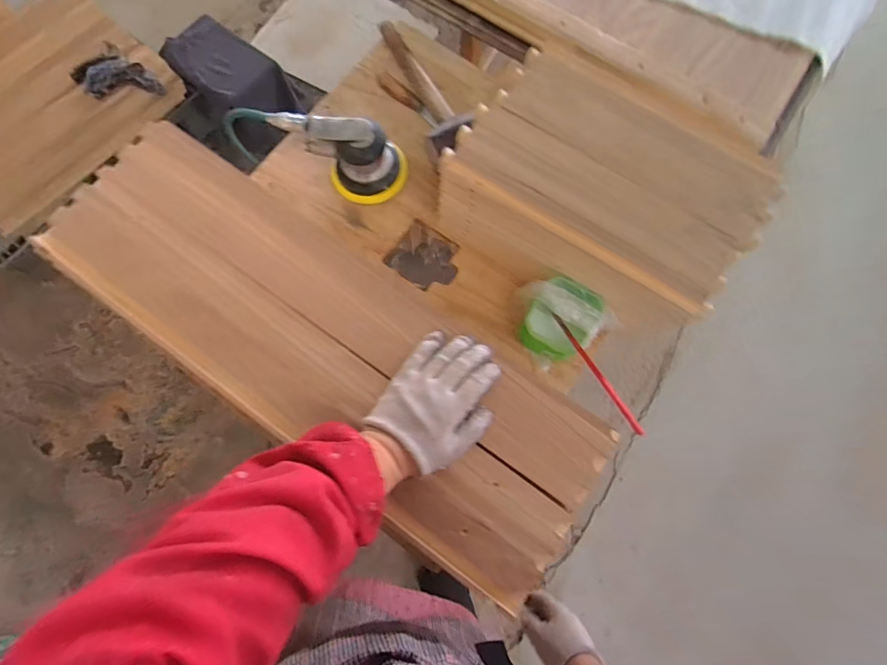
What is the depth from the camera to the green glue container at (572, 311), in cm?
58.1
